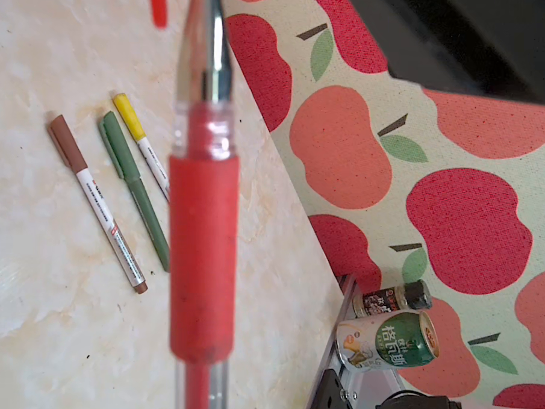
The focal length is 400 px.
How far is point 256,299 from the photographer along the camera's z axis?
0.452m

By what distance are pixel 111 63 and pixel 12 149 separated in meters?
0.146

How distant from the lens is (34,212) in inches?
9.78

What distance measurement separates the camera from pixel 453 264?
26.28 inches

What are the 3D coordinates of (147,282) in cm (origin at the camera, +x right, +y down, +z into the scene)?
(-10.5, 6.0, 32.0)

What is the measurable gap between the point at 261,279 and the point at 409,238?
298 mm

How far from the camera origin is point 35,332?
0.228 m

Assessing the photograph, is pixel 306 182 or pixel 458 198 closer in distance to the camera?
pixel 458 198

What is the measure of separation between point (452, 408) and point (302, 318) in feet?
0.605

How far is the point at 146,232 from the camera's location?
334 millimetres

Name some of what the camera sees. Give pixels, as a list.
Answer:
- red pen (202, 237)

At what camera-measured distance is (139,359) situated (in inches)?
11.43

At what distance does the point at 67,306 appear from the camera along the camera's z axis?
0.822 ft

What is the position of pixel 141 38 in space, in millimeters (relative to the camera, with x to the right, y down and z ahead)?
(-141, -165, 410)

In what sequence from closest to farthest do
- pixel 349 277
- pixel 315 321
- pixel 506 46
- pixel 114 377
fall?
1. pixel 506 46
2. pixel 114 377
3. pixel 315 321
4. pixel 349 277

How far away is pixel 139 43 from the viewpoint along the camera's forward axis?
40.6cm

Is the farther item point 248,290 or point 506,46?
point 248,290

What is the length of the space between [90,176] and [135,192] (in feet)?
0.161
